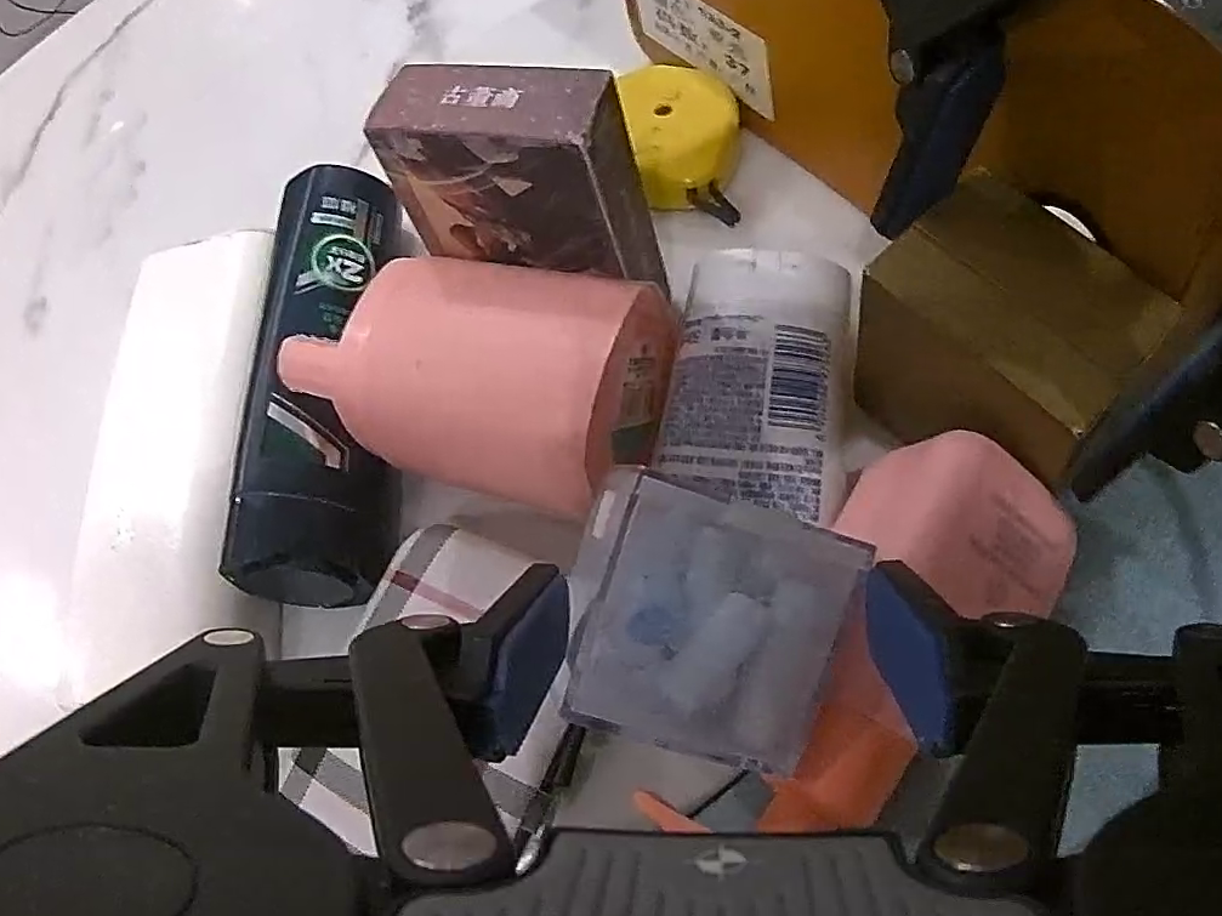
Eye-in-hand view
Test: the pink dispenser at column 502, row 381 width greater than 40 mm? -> Yes.
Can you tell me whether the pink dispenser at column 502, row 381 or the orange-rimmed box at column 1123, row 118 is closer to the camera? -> The orange-rimmed box.
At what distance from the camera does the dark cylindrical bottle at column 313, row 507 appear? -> 20.5 cm.
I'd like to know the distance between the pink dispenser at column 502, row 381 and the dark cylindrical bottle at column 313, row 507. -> 6.2 cm.
